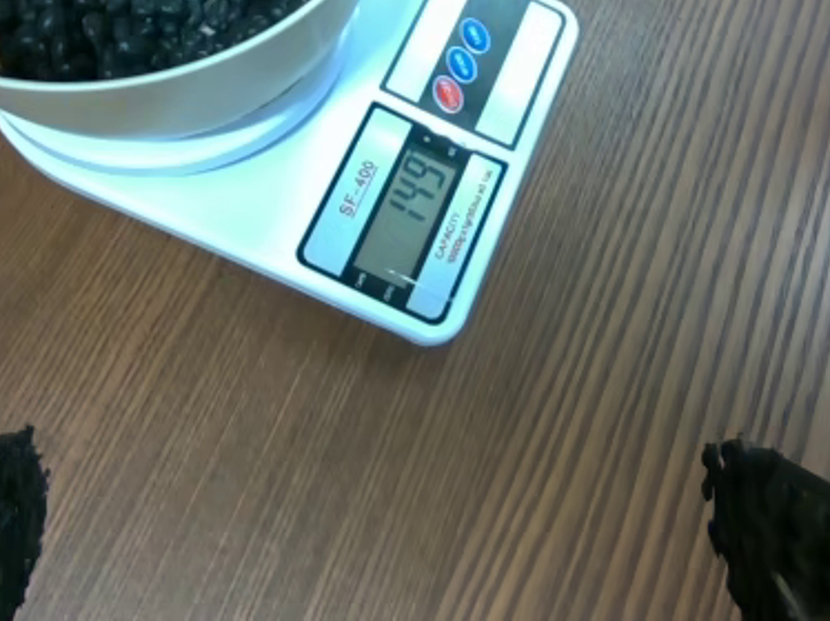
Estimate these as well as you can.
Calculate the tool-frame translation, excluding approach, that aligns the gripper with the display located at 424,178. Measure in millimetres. Move the gripper 11 mm right and 29 mm down.
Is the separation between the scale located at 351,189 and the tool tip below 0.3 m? yes
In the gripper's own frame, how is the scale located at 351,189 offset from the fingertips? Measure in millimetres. The fingertips will meet the scale located at 351,189 after a gripper-frame move of 15 mm left, 30 mm down and 165 mm forward.
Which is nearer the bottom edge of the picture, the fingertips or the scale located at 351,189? The fingertips are nearer the bottom of the picture than the scale located at 351,189.
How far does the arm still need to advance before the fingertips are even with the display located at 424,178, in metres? The display located at 424,178 is 0.173 m ahead.
